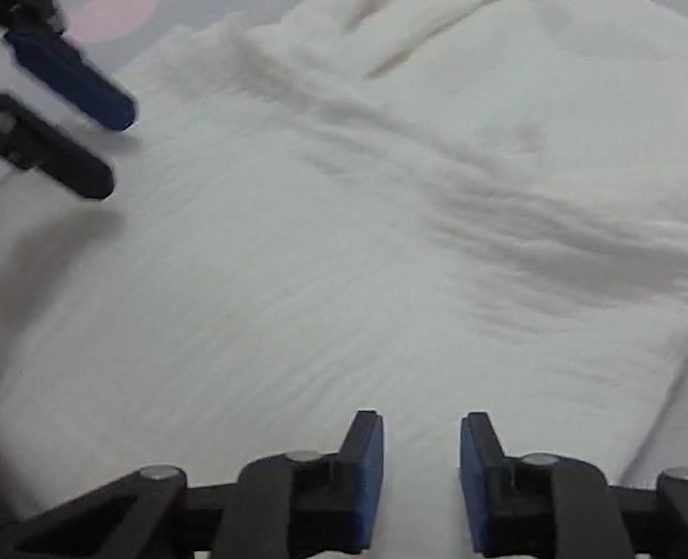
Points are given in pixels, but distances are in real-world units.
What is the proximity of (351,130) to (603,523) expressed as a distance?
225 mm

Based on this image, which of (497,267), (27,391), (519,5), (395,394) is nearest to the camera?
(395,394)

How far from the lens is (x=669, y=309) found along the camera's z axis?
0.217 meters

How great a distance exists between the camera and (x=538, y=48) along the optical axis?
34.6cm

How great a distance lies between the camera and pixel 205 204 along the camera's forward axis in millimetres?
255

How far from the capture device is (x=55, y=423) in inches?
7.45

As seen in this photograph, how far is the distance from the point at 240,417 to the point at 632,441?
113 mm

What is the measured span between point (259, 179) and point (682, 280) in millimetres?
170

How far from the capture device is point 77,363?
0.671 ft

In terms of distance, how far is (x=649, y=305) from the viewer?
219mm

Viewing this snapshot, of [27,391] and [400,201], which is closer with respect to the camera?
[27,391]

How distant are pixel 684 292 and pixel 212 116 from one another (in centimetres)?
21.0

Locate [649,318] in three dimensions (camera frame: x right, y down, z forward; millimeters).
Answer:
(108, 14, 216)

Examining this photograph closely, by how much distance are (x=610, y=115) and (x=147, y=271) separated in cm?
23.5

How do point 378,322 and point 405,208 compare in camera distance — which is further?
point 405,208

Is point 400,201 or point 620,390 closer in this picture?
point 620,390

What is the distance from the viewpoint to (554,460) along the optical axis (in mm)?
98

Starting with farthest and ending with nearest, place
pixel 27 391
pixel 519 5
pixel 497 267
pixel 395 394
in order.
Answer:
pixel 519 5 > pixel 497 267 > pixel 27 391 > pixel 395 394

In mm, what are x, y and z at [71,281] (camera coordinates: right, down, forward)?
(-102, 1, 232)

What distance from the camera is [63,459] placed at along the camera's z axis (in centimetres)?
18.2

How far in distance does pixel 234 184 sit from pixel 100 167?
0.199ft

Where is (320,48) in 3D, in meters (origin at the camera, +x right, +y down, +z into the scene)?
(-0.013, -0.112, 0.310)

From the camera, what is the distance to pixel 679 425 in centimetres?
21.4
